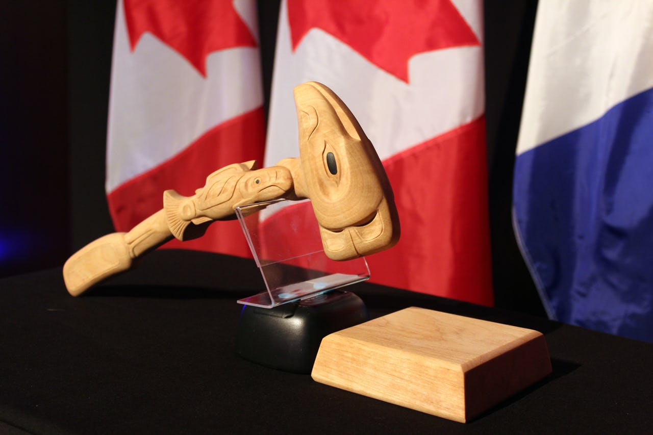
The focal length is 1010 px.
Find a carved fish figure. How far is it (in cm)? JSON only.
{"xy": [223, 197], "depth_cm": 85.0}
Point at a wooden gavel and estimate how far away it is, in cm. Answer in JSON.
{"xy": [296, 178], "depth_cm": 82.3}
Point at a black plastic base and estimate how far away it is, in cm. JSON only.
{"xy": [296, 329], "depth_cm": 79.8}
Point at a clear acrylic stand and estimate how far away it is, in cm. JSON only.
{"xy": [293, 254], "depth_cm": 86.1}
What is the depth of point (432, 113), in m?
1.15
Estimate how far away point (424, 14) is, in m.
1.14
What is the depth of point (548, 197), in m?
1.13
